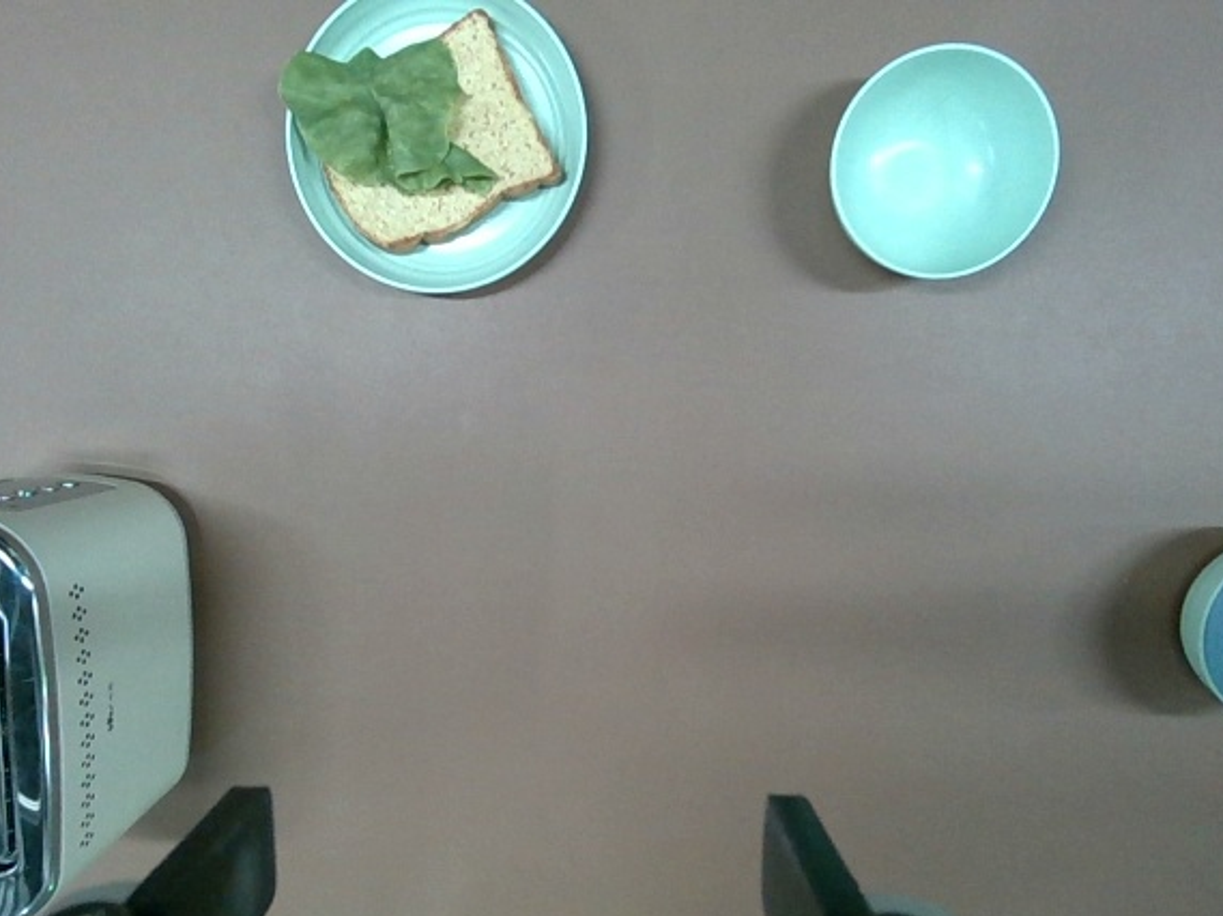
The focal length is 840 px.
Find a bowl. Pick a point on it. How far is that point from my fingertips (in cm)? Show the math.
Where the fingertips would meet: pixel (519, 840), depth ≈ 16.4 cm
Bowl: pixel (944, 145), depth ≈ 53.5 cm
Forward = object depth - fingertip depth = 53.5 - 16.4 = 37.1 cm
Right of the fingertips ≈ 25.2 cm
Down from the fingertips ≈ -30.9 cm
Total distance = sqrt(forward^2 + right^2 + down^2) = sqrt(37.1^2 + 25.2^2 + (-30.9)^2) = 54.5 cm
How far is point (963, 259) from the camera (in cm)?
52.5
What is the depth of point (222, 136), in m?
0.571
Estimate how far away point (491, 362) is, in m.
0.588
